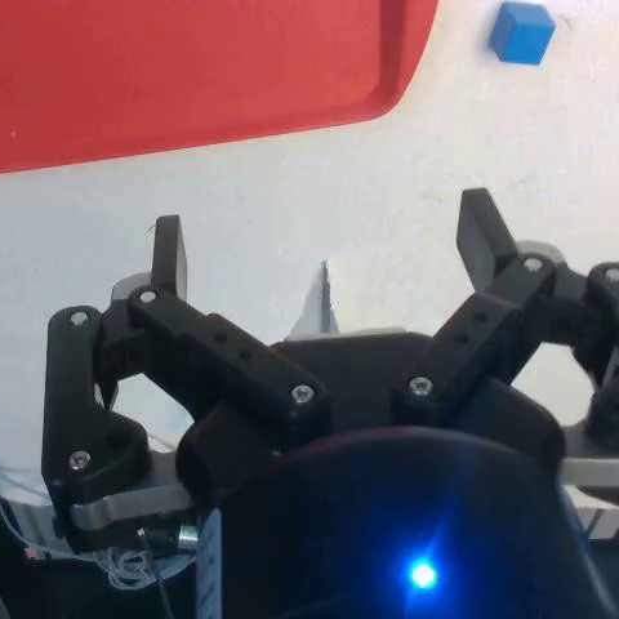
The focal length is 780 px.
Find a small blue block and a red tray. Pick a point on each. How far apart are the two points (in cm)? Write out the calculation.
Small blue block: pixel (524, 31), depth ≈ 51.8 cm
Red tray: pixel (142, 65), depth ≈ 56.0 cm
Difference in the image plane ≈ 25.4 cm
Depth difference = 56.0 - 51.8 = 4.2 cm
Total distance = √(difference in the image plane² + depth difference²) = √(25.4² + 4.2²) = 25.7 cm
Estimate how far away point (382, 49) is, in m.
0.546
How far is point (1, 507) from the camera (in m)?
1.062
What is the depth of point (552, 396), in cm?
83.7
